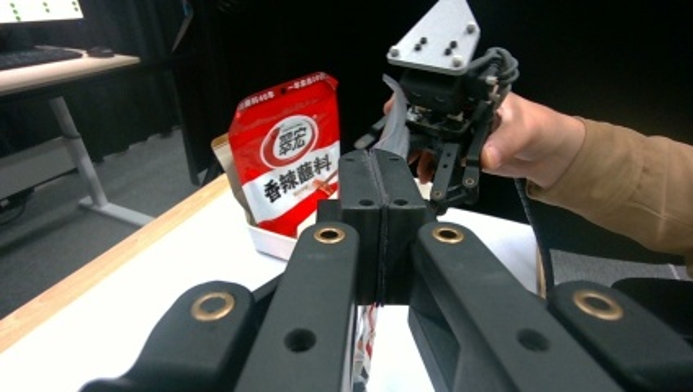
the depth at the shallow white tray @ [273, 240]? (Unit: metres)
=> 0.456 m.
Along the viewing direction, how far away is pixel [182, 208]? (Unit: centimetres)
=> 60.9 cm.
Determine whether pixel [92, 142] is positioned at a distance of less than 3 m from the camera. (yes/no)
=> Yes.
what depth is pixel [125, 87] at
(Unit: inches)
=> 87.8 in.
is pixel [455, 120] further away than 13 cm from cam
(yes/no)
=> Yes.
